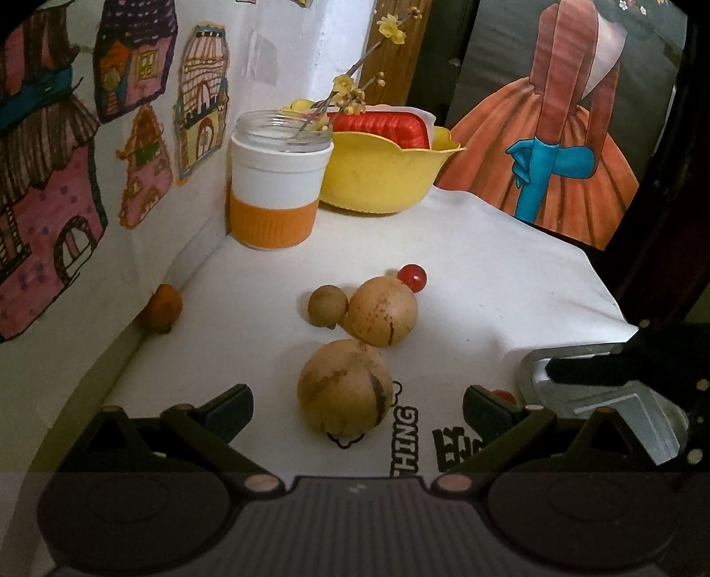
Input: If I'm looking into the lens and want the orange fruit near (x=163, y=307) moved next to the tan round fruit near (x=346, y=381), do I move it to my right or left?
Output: Left
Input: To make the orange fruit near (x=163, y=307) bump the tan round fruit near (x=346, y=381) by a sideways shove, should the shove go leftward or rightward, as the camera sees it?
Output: Rightward
